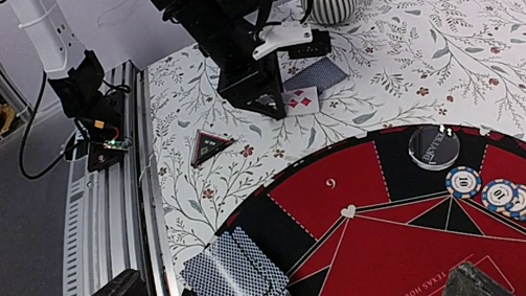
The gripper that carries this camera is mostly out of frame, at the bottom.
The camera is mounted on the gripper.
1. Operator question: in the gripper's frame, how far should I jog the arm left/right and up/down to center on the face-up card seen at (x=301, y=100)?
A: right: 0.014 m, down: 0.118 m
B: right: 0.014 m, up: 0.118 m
A
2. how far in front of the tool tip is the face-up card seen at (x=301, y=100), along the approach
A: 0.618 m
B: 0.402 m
B
